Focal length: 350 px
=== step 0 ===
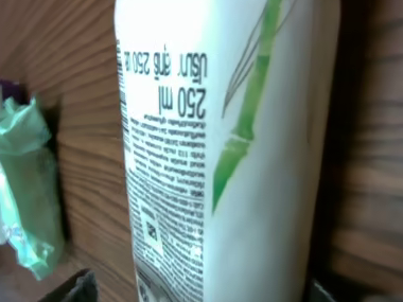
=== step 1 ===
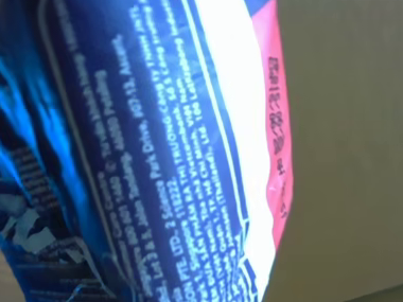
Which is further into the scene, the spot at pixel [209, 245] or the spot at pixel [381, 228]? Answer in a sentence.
That would be the spot at pixel [381, 228].
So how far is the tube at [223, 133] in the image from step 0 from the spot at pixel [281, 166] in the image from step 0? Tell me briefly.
Close to 1.4 centimeters.
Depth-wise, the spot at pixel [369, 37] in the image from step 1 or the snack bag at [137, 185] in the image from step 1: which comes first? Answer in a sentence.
Pretty sure it's the snack bag at [137, 185] in the image from step 1.
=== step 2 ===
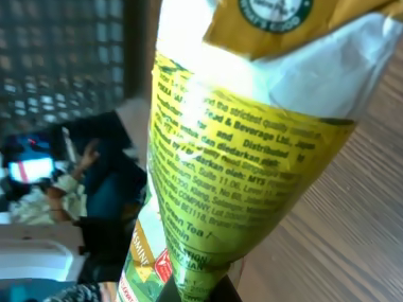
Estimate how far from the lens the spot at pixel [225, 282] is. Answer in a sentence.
It's roughly 8.1 centimeters from the lens.
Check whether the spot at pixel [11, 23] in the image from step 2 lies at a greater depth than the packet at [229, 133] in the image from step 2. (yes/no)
yes
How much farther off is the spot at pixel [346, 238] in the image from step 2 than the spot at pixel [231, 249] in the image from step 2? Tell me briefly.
Estimated 16.4 centimeters.
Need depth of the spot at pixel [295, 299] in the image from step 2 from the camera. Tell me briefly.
Estimated at 30.0 centimeters.
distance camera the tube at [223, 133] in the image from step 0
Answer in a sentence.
The depth is 7.0 centimeters.
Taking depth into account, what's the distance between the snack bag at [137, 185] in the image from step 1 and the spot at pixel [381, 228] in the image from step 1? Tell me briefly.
roughly 50.0 centimeters
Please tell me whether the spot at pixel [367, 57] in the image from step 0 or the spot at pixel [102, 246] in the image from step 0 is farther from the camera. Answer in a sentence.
The spot at pixel [102, 246] in the image from step 0, it's more distant.
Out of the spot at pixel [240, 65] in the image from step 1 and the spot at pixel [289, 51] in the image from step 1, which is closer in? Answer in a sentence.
The spot at pixel [240, 65] in the image from step 1 is closest.
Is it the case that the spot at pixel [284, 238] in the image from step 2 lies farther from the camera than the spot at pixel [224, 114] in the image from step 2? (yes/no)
yes
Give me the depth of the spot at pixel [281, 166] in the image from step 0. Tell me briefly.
Somewhere near 7.1 centimeters.
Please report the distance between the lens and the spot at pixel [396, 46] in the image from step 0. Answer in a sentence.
That's 7.6 centimeters.
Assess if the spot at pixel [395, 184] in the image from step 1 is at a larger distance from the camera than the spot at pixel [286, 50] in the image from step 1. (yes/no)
yes
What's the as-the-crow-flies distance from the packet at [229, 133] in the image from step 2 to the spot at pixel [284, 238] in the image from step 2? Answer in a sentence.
The distance is about 26.3 centimeters.
